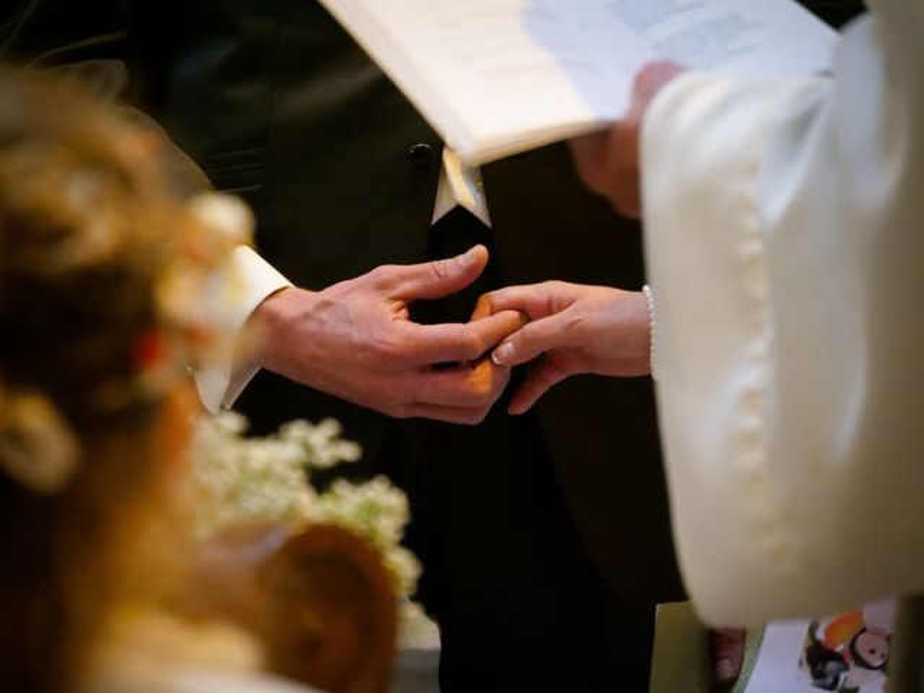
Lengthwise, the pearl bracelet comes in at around 6.0 centimetres.
